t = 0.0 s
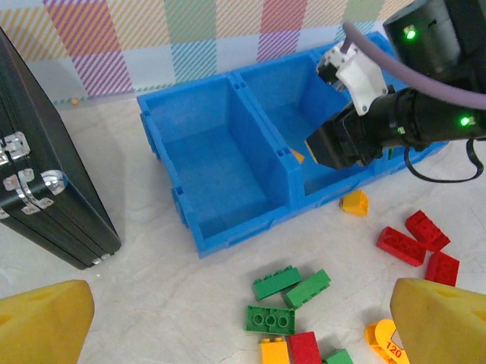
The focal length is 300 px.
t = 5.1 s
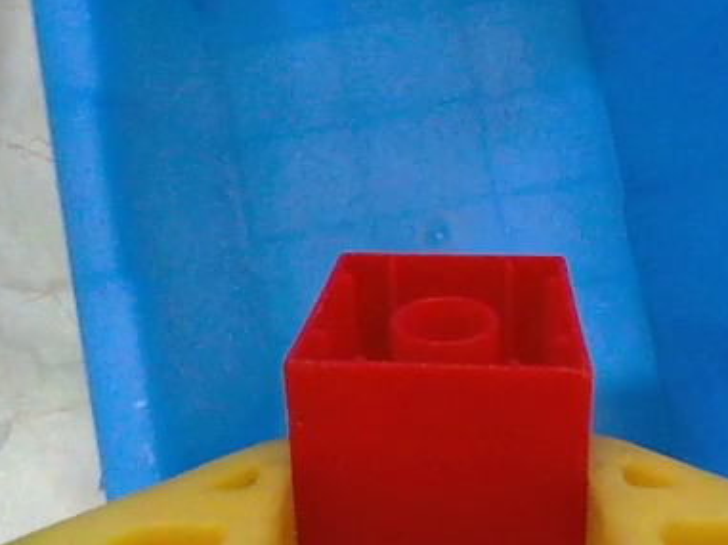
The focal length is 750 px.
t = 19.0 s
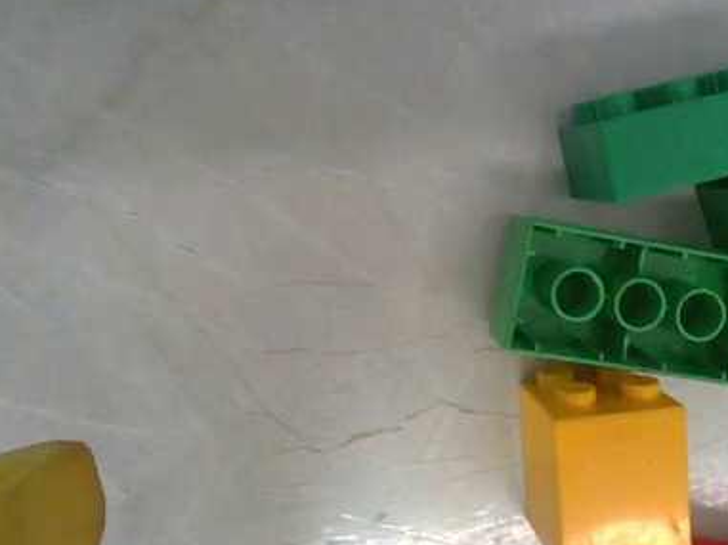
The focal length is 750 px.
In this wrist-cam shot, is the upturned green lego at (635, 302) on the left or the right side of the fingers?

Right.

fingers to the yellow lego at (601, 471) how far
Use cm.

9.1 cm.

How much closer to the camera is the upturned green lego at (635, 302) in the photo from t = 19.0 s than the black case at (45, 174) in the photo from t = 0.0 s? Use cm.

6.1 cm.

